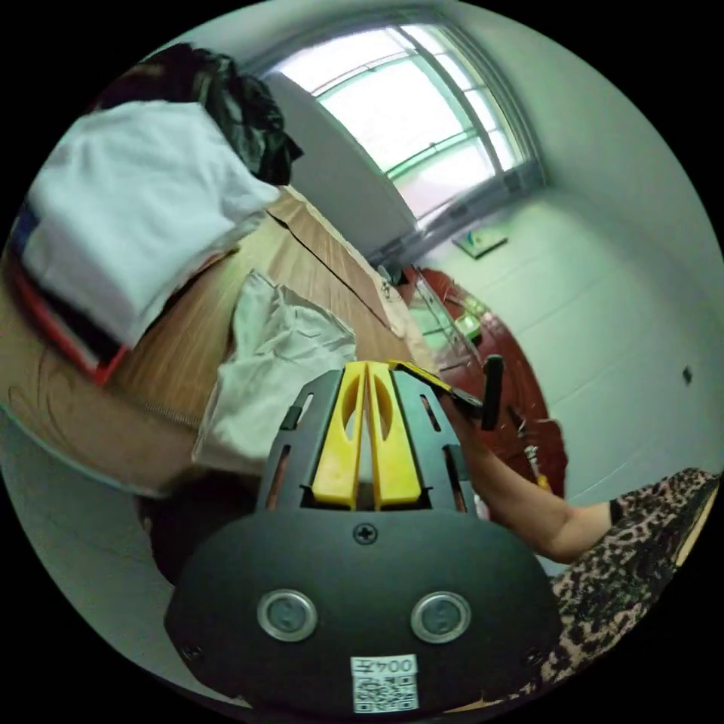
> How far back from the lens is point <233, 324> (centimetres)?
Point <233, 324> sits about 31.1 cm away.
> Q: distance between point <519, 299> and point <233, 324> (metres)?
Somewhere around 2.103 m.
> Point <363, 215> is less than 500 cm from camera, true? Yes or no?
yes
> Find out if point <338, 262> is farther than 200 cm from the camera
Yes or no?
no
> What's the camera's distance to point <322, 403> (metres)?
About 0.091 m from the camera.
